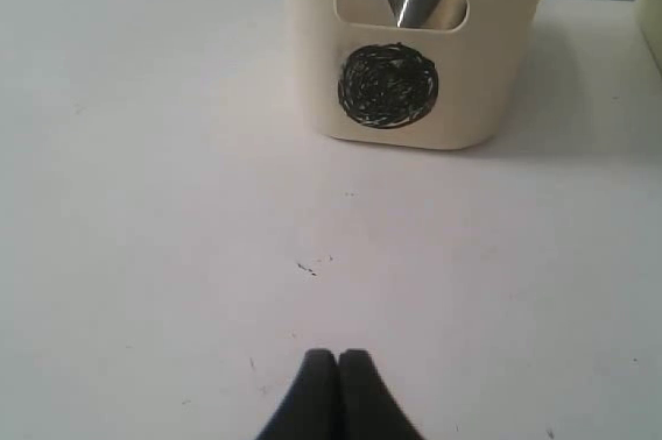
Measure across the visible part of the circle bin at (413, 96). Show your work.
Physical size: about 15.0 cm
Opposite edges: (294, 66), (518, 66)
Size in the image = 518 - 294 = 224 px
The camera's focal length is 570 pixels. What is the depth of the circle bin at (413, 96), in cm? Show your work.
Depth = focal length * physical size / size in the image = 570 * 15.0 / 224 = 38.2 cm
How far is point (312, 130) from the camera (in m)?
0.444
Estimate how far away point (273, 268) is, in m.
0.333
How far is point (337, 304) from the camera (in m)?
0.312
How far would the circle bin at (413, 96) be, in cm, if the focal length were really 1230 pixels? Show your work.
Depth = focal length * physical size / size in the image = 1230 * 15.0 / 224 = 82.4 cm
